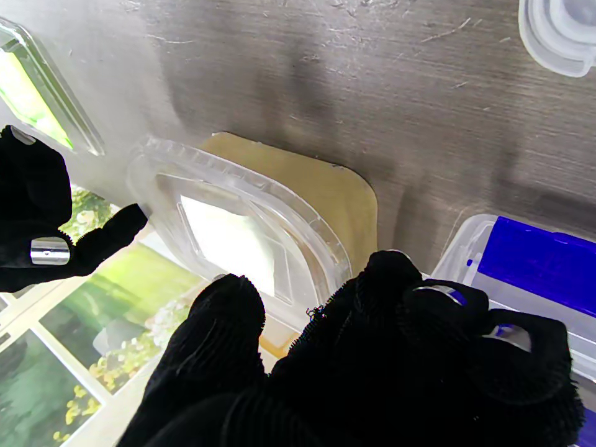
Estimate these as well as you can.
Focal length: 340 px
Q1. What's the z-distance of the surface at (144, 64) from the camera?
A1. 0.264 meters

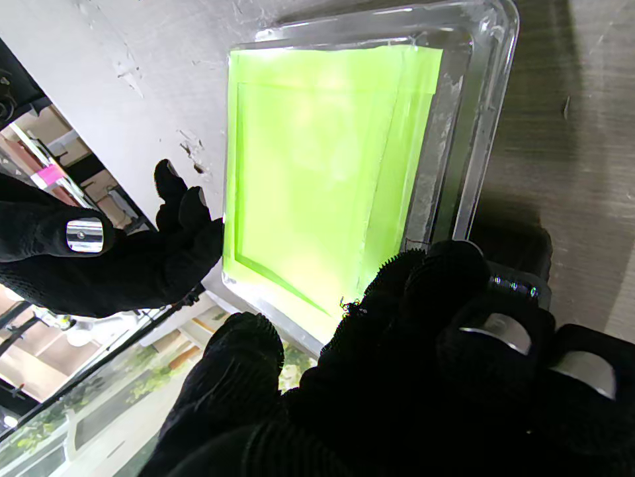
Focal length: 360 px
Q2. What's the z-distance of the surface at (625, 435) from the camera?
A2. 0.066 meters

